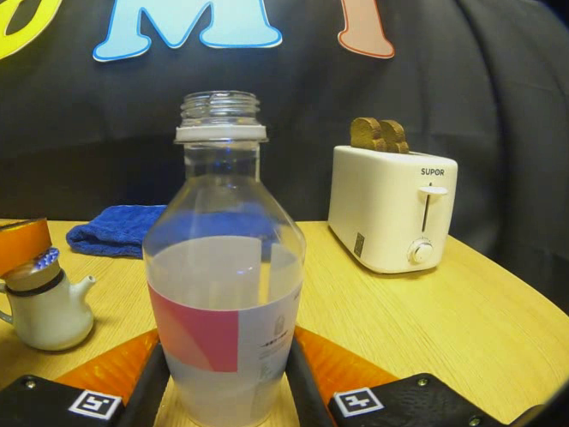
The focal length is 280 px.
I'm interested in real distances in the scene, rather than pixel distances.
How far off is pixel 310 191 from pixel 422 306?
12.98 inches

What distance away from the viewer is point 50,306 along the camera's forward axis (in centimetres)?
13.5

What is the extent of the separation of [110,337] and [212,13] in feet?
1.989

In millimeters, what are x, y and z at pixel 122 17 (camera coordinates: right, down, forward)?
(-289, -455, 330)

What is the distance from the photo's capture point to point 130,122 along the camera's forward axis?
413mm

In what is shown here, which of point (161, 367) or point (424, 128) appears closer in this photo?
point (161, 367)

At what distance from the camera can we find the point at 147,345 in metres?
0.101

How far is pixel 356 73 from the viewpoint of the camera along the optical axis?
475mm

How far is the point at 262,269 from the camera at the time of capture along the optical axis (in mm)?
79

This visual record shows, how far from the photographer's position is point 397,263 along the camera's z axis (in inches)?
12.28

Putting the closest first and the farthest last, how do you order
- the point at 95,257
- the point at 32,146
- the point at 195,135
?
the point at 195,135, the point at 95,257, the point at 32,146

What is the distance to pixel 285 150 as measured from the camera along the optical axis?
0.491 meters

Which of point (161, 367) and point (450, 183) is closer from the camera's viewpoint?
point (161, 367)

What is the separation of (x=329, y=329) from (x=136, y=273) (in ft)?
0.785

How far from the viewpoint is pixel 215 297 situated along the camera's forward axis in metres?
0.073

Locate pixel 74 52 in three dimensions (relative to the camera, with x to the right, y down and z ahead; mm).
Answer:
(-395, -381, 327)

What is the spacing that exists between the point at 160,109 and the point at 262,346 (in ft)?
1.566

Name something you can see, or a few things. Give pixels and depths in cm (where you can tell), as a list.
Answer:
- counter (446, 326)
- white toaster (392, 210): 29.5 cm
- water bottle (223, 283)
- white teapot (47, 313): 13.2 cm
